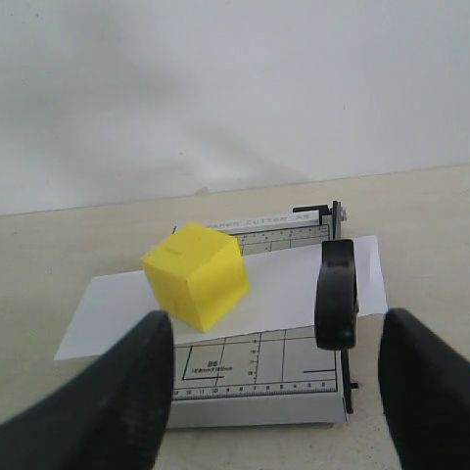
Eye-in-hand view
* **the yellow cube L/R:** left
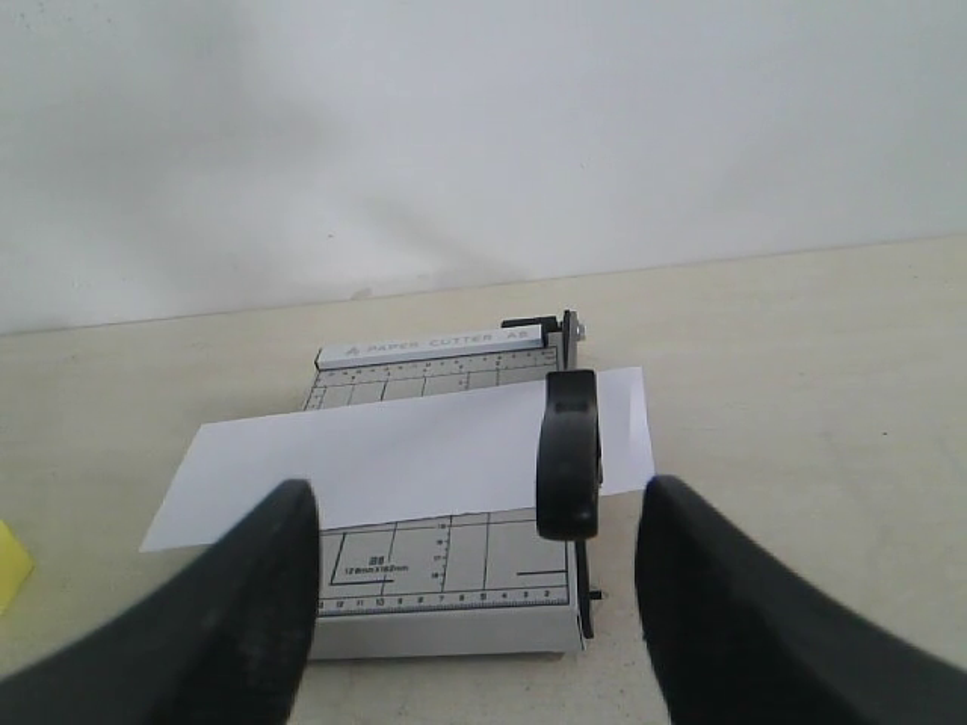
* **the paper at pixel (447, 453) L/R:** left
